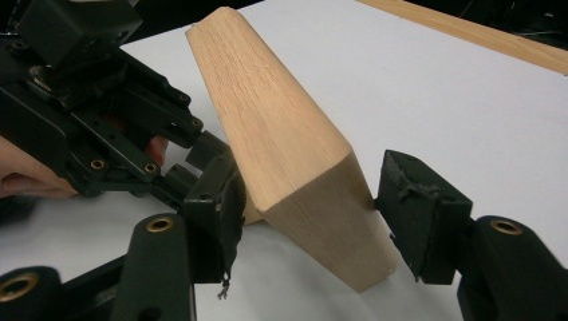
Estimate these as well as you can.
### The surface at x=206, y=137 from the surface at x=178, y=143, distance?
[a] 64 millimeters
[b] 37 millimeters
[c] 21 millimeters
c

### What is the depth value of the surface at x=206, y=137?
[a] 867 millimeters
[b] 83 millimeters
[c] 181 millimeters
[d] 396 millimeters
c

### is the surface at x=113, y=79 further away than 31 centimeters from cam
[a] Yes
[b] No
b

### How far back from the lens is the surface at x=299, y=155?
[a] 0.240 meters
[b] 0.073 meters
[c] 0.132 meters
b

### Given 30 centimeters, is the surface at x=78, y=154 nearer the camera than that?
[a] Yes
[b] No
a

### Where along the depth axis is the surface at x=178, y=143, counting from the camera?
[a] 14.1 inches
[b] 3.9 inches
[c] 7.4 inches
c

